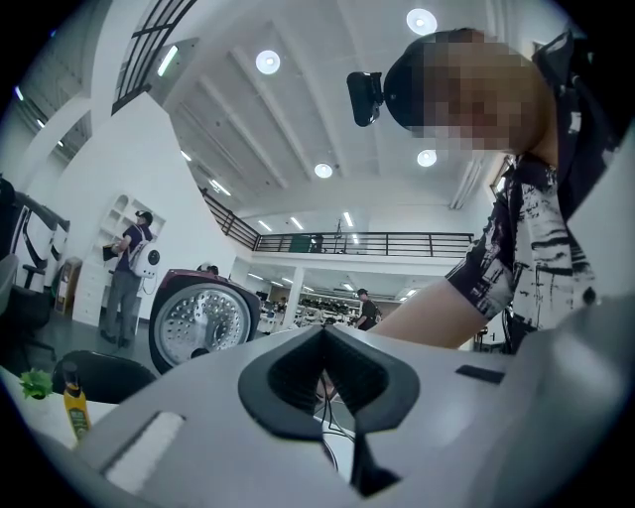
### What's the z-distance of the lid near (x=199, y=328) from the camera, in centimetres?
Roughly 26.7 cm

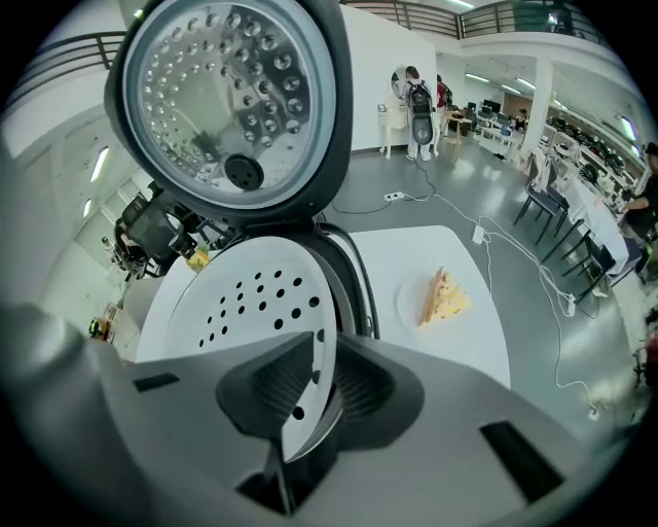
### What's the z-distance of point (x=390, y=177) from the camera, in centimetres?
Roughly 195.7 cm

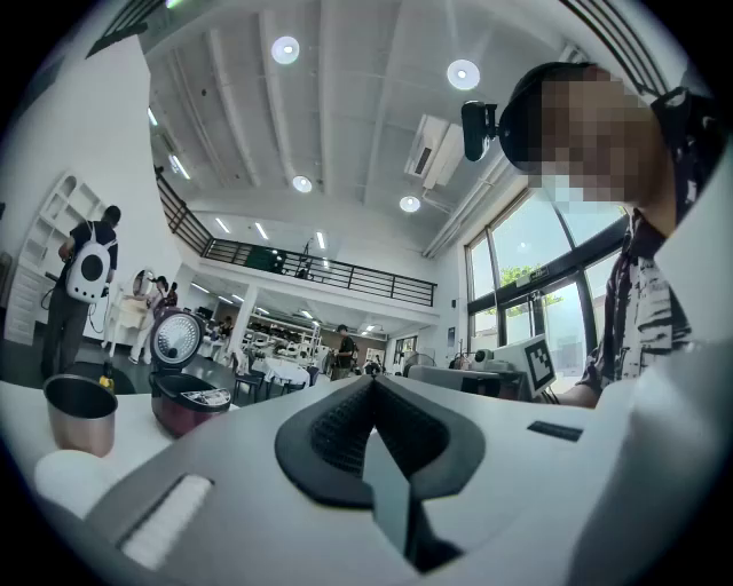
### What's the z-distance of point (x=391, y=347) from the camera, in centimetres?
Roughly 773.3 cm

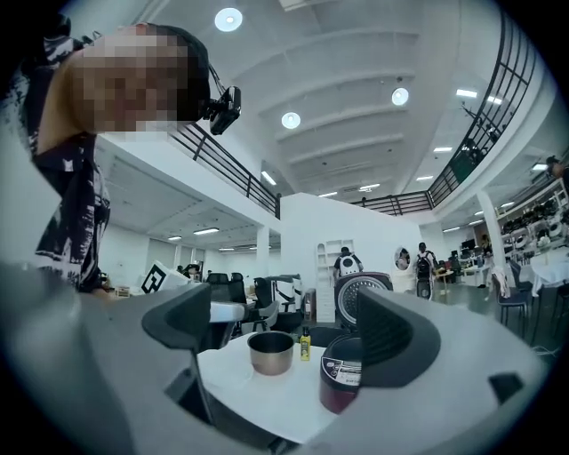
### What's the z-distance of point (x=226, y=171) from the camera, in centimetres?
Roughly 279.8 cm

